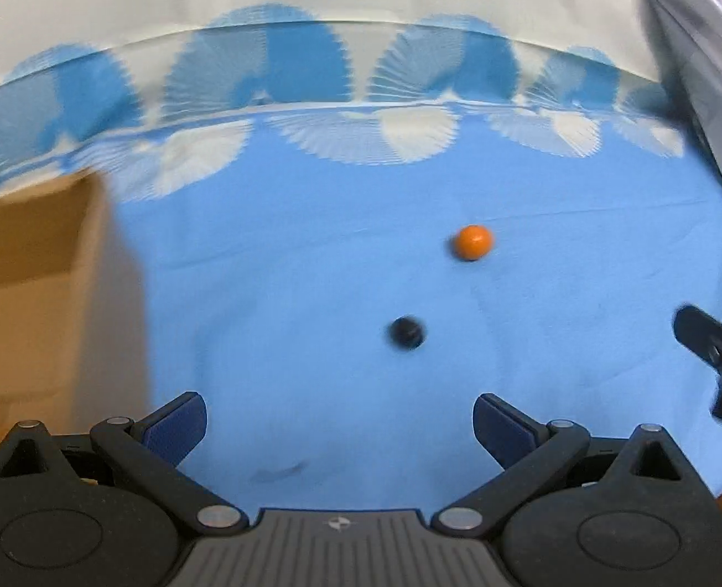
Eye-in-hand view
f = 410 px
Question: Need depth of the surface at [290, 334] from the camera. Answer in mm.
Answer: 333

Question: How far is the surface at [516, 181] from me, looking through this camera in mm?
Answer: 485

Question: Estimate how far from the lens the surface at [169, 228] is. Answer in mm.
Answer: 396

Question: Checking: how far is the cardboard box at [11, 281] from my camera right now in mm?
Answer: 298

